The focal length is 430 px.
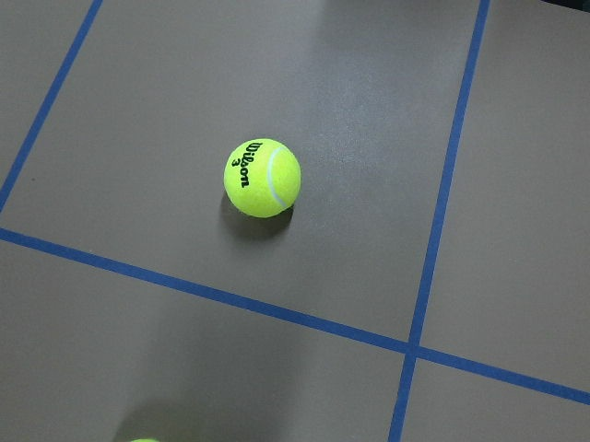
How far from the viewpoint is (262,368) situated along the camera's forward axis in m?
0.371

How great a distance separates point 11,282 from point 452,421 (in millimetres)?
408

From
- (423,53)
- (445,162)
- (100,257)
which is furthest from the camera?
(423,53)

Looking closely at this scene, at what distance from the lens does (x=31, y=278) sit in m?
0.384

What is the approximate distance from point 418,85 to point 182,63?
24.5 centimetres

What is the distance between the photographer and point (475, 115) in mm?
434

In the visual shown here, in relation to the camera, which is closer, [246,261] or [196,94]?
[246,261]

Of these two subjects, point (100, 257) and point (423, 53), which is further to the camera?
point (423, 53)

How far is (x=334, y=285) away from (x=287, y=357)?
7.6 centimetres

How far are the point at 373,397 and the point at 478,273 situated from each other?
14.8 centimetres

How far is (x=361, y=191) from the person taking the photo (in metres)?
0.411

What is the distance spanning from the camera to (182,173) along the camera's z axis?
0.411m

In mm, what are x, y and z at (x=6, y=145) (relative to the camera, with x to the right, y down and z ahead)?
(-281, -73, 414)

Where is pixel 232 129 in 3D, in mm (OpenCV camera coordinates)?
(-62, -90, 424)

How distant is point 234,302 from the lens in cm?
38.4

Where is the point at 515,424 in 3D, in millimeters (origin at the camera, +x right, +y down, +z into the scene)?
(190, 177, 365)

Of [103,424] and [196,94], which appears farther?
[196,94]

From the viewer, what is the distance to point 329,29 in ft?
1.488

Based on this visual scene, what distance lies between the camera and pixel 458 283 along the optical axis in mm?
393

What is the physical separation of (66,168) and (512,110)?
44.8cm

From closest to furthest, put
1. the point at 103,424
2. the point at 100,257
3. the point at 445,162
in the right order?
the point at 103,424 < the point at 100,257 < the point at 445,162

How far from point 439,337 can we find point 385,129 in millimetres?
206

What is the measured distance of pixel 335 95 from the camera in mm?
435
